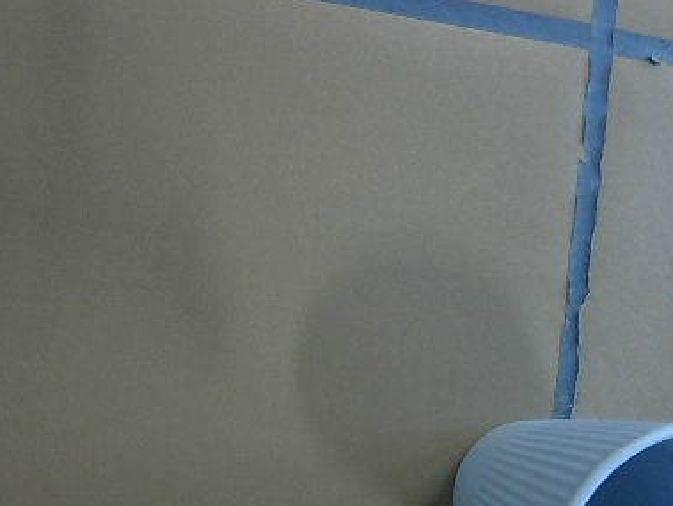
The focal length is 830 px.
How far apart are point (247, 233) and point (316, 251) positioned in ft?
0.083

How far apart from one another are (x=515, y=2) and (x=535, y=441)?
165 millimetres

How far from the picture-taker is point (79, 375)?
0.276m

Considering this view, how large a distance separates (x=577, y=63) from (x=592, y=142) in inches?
1.21

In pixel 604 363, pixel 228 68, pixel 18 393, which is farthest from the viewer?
pixel 604 363

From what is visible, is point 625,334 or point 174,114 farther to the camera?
point 625,334

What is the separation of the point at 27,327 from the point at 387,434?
12.9 centimetres

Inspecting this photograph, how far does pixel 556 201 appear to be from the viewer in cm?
31.4

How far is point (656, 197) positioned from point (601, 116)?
39 millimetres

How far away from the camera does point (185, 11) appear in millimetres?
292

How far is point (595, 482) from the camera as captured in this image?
0.196m

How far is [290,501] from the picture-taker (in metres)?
0.286

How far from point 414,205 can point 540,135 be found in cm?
5.6

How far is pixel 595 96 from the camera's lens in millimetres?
320

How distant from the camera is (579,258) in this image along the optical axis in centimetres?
31.4

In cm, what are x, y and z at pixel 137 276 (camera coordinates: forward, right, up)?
(28.3, -6.8, -0.8)

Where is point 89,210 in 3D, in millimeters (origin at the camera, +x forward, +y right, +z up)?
(281, -83, 14)

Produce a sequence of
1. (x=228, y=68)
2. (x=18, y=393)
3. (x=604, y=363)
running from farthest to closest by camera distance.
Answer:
(x=604, y=363), (x=228, y=68), (x=18, y=393)

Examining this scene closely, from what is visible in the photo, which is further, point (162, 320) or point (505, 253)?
point (505, 253)

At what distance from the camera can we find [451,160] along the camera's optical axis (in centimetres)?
30.7

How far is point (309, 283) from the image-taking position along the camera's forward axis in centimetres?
29.3

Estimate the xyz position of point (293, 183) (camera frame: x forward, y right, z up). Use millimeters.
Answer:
(295, -15, 24)
